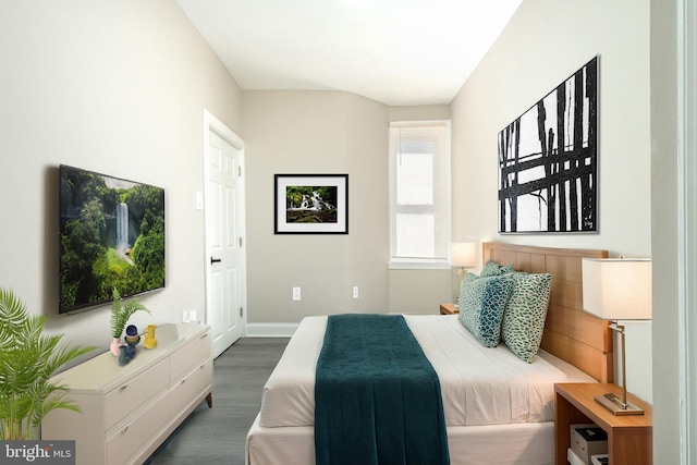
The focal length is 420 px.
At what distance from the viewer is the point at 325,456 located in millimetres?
1761

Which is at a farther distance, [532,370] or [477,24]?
[477,24]

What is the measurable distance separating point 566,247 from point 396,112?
3.26 meters

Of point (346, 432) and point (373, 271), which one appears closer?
point (346, 432)

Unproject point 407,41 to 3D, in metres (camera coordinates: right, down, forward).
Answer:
(0.50, -1.61, 3.51)

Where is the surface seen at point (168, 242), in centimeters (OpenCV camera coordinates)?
(-123, 7, 285)

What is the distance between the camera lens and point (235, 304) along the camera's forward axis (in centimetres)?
449

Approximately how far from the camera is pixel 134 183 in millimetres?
2344

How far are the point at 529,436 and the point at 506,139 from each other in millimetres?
2007

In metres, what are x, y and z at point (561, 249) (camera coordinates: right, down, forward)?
(1.14, 0.09, 2.23)

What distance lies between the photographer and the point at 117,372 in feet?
5.74

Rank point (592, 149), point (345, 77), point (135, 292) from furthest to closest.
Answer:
point (345, 77) > point (135, 292) > point (592, 149)

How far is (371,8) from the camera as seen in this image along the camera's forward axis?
301 centimetres

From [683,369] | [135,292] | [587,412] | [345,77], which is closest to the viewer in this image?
[683,369]

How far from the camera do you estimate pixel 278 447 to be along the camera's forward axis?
1.82 meters

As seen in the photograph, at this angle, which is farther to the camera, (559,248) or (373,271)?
(373,271)

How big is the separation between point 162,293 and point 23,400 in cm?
150

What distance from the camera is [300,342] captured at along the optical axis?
98.3 inches

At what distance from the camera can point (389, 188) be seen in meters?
5.02

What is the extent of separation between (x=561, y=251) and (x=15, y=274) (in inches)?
97.7

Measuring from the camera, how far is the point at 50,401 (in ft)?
5.10

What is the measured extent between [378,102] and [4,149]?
13.1 feet

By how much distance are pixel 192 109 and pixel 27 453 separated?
101 inches
